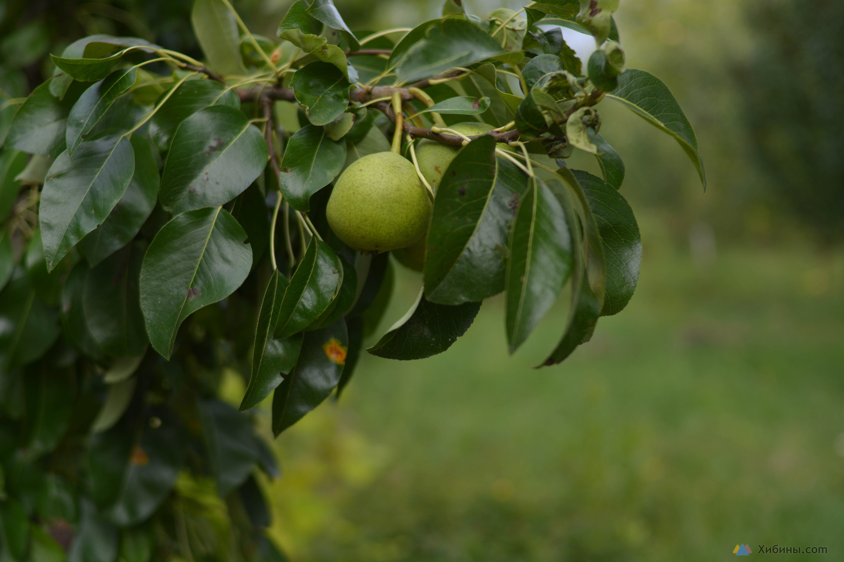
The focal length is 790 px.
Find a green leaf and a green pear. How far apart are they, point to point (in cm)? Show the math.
Green leaf: at (536, 262), depth ≈ 35.5 cm
Green pear: at (379, 204), depth ≈ 39.4 cm
Offset across the image ≈ 7.9 cm
Depth offset = 39.4 - 35.5 = 3.9 cm
Straight-line distance = √(offset across the image² + depth offset²) = √(7.9² + 3.9²) = 8.8 cm
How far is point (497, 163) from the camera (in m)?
0.384
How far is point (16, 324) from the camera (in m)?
0.567
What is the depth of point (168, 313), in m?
0.404
